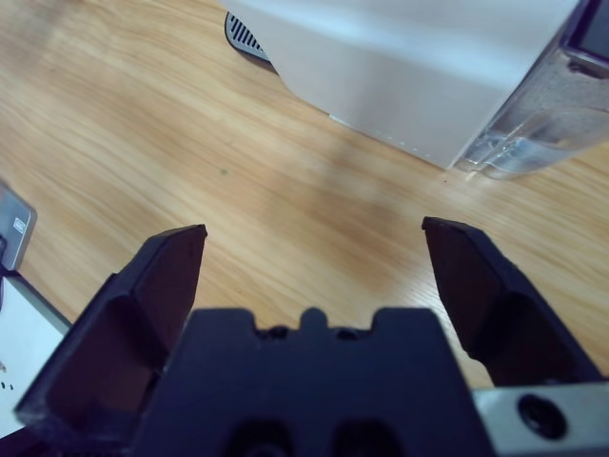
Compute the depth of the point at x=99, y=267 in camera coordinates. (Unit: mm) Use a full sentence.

Relative to the camera, the point at x=99, y=267 sits at a depth of 360 mm.

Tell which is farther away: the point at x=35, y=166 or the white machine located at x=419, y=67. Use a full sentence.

When the point at x=35, y=166 and the white machine located at x=419, y=67 are compared by camera distance, the farther is the point at x=35, y=166.

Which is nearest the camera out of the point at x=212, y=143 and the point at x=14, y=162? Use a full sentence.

Measured from the camera, the closer of the point at x=212, y=143 and the point at x=14, y=162 is the point at x=212, y=143.

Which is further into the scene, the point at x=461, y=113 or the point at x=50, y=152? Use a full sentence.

Of the point at x=461, y=113 and the point at x=50, y=152, the more remote from the camera is the point at x=50, y=152.

